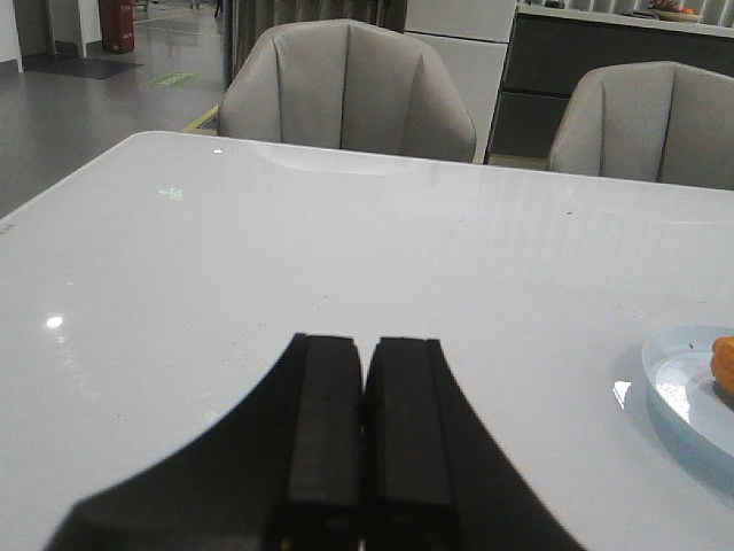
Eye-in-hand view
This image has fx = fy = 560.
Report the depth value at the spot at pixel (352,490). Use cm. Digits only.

7.3

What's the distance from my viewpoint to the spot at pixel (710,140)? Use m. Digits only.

1.042

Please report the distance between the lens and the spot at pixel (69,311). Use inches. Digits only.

16.8

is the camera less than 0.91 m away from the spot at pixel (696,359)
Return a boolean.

True

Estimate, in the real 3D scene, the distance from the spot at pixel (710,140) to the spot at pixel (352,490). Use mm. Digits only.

1179

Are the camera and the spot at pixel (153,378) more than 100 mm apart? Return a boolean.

True

